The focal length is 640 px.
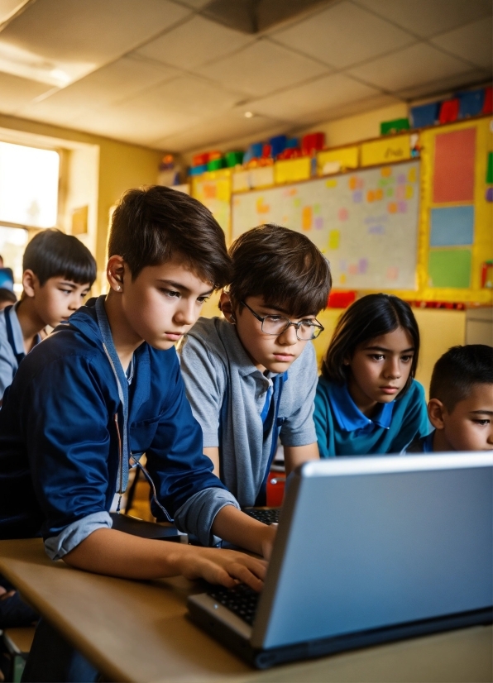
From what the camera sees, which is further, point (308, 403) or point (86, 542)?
point (308, 403)

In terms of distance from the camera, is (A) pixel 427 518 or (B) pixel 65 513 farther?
(B) pixel 65 513

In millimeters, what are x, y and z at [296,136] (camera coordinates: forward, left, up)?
(4648, -361, 1482)

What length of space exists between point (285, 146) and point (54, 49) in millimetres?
1784

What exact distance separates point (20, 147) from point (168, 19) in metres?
2.75

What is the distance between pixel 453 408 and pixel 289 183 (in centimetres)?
330

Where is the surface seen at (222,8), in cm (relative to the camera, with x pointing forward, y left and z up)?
(294, 11, 152)

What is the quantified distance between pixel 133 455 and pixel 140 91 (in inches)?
137

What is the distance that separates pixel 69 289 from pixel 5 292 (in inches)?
42.1

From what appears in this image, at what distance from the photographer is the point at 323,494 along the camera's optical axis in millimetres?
548

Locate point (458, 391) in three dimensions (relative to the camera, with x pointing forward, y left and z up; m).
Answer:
(1.54, -0.51, -0.12)

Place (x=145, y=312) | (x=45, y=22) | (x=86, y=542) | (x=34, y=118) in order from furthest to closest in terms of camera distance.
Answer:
(x=34, y=118) → (x=45, y=22) → (x=145, y=312) → (x=86, y=542)

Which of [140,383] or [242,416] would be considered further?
[242,416]

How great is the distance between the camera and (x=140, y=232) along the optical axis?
105 centimetres

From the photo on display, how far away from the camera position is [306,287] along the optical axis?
4.33 feet

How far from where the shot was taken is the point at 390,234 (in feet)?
12.9

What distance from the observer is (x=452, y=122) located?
3.62 metres

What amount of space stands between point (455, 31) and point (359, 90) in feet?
2.89

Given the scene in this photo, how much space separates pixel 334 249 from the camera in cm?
429

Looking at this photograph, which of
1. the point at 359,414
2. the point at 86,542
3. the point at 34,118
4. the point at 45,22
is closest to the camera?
the point at 86,542

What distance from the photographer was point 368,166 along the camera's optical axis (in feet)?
13.3

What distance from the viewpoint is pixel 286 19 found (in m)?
3.00

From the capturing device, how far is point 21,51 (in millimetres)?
3568
